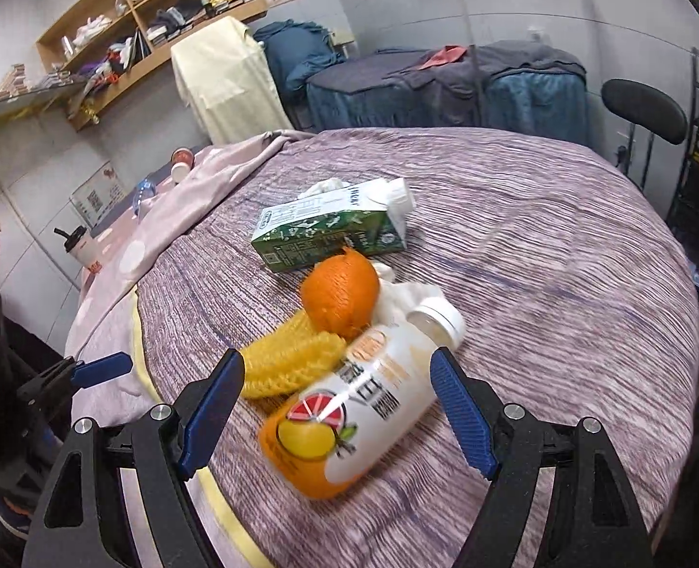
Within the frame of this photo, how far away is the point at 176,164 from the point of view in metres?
0.778

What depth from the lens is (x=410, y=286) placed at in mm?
213

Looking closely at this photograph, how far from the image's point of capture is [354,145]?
0.427 meters

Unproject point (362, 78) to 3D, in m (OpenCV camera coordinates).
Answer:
(0.064, -0.900, 1.077)

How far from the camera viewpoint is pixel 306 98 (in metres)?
1.752

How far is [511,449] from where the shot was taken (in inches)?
2.31

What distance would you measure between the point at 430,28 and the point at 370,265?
1.866m

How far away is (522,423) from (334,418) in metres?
0.092

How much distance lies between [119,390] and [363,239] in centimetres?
29.8

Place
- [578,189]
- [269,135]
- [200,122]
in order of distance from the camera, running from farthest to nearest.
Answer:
[200,122] > [269,135] > [578,189]

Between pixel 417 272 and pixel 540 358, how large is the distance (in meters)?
0.113

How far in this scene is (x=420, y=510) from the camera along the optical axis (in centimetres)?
12.0

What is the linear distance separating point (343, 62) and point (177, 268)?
2.229 m

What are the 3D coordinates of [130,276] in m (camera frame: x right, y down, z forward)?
(-0.397, -0.012, 0.434)

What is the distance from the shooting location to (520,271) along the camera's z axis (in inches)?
7.03

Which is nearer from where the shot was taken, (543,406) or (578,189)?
(543,406)

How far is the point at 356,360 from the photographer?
15.6cm

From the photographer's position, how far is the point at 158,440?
58 mm

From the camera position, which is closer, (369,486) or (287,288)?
(369,486)

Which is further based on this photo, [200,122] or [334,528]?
[200,122]

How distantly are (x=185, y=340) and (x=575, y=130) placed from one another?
1075mm

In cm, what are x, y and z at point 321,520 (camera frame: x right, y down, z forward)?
(-1.5, 13.7, 13.1)

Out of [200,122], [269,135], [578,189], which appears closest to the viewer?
[578,189]
